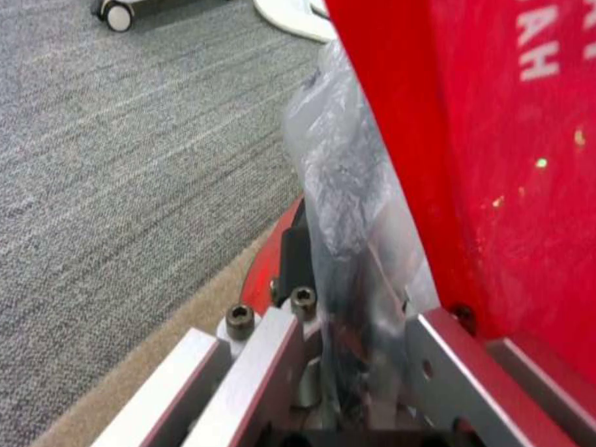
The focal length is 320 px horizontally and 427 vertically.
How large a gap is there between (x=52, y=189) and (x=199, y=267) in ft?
0.709

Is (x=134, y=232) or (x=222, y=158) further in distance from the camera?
(x=222, y=158)

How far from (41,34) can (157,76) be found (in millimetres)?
200

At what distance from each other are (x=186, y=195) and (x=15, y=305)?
0.223 metres

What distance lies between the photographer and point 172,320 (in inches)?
15.40

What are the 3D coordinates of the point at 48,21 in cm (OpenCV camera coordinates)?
(-45.7, -27.7, 57.3)

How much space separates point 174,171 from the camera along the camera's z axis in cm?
49.8

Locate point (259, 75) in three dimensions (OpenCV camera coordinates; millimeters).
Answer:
(-82, -235, 671)

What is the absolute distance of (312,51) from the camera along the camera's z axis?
77.4cm

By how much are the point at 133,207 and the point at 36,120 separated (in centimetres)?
18.9

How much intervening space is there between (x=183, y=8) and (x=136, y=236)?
0.468 meters

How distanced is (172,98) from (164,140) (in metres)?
0.083

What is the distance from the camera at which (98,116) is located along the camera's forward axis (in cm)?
50.5

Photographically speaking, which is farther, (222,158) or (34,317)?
(222,158)

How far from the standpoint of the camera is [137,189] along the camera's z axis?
465 millimetres

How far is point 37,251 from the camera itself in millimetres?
388

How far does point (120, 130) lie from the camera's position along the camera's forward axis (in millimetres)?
505

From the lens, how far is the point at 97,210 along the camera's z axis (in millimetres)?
433

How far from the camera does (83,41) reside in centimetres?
57.3

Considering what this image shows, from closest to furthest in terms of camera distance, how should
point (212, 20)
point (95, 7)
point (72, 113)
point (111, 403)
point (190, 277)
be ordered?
point (111, 403) → point (190, 277) → point (72, 113) → point (95, 7) → point (212, 20)

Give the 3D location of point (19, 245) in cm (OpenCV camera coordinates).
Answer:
(-34.2, 2.0, 38.5)

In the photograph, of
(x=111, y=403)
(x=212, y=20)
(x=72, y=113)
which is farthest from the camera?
(x=212, y=20)
